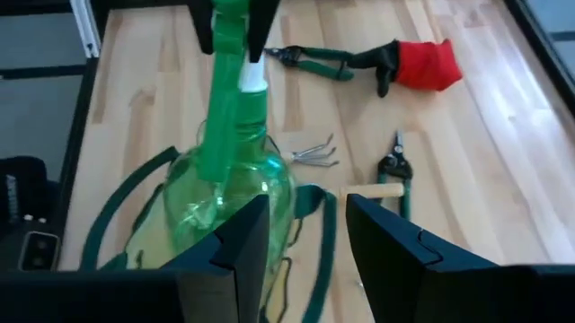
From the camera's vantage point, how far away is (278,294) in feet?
1.11

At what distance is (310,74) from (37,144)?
1.46 meters

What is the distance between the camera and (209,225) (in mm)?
153

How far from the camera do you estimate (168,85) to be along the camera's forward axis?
1.488 ft

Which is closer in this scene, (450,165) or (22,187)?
(450,165)

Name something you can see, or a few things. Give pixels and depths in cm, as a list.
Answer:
- red glove (422, 63): 42.2 cm
- green strap (327, 238): 23.7 cm
- bottle (235, 189): 15.0 cm

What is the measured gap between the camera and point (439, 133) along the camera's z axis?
426mm

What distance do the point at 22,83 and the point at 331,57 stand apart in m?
1.73

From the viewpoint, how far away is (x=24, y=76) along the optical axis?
1.48 metres

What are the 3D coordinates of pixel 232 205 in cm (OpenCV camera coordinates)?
(-2.8, 2.4, 15.1)

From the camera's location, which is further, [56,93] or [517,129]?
[56,93]

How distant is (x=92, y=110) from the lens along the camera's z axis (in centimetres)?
43.3

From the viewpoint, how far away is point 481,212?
14.93 inches

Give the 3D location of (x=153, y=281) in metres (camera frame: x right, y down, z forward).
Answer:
(-0.016, 0.015, 0.035)

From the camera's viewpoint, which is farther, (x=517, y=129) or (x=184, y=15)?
(x=184, y=15)

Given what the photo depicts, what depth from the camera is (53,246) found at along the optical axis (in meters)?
0.34

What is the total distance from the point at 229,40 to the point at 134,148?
362 millimetres

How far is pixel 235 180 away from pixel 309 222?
0.24 metres
